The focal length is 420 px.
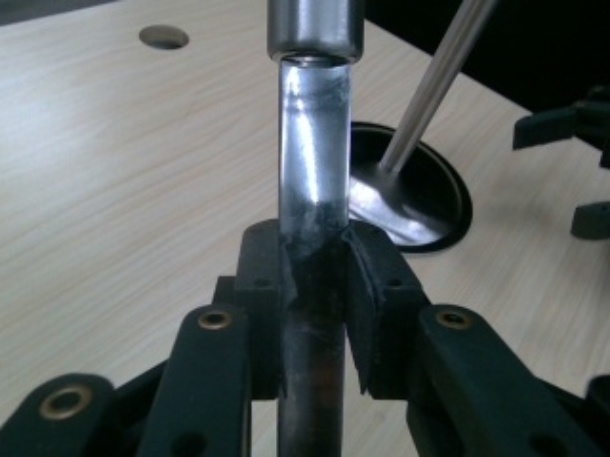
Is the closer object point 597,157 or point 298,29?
point 298,29

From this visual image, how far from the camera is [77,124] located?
0.30 metres

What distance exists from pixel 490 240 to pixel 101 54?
0.37 m

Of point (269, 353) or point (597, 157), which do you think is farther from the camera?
point (597, 157)

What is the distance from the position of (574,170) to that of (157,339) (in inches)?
15.89

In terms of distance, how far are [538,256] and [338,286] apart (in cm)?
28.7

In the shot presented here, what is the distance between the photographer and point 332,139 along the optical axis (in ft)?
0.31

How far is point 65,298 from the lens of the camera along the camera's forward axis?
0.22 meters

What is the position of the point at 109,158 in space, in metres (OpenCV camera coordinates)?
(-0.143, -0.051, 0.291)

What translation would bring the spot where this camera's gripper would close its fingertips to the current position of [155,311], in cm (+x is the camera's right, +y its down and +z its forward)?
(-8.6, 4.0, 11.5)

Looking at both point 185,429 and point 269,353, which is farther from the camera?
point 269,353

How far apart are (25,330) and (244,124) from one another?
0.22m

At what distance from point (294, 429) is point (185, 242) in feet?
0.61

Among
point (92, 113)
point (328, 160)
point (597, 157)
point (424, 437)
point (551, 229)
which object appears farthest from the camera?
point (597, 157)

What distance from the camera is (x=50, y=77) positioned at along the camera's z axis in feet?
1.08

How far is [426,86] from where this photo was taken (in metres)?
0.27

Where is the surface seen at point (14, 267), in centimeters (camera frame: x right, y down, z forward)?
(-16.8, 2.3, 22.5)

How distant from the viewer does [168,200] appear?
0.918 feet

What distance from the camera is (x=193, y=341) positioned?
64 mm

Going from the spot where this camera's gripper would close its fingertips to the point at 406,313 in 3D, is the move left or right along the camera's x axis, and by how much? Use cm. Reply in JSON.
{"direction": "right", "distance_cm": 1.8}

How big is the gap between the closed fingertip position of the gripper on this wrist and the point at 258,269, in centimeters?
3.5

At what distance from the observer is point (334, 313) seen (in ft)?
0.31

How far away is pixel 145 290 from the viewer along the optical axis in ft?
0.77

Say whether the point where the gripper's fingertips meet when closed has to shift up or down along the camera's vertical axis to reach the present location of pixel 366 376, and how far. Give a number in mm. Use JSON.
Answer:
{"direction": "down", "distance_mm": 21}

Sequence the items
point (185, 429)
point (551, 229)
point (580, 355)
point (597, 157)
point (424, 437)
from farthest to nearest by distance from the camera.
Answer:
point (597, 157) → point (551, 229) → point (580, 355) → point (424, 437) → point (185, 429)

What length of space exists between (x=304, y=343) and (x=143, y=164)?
0.24 meters

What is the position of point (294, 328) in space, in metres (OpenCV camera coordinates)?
(-0.003, 0.023, 0.094)
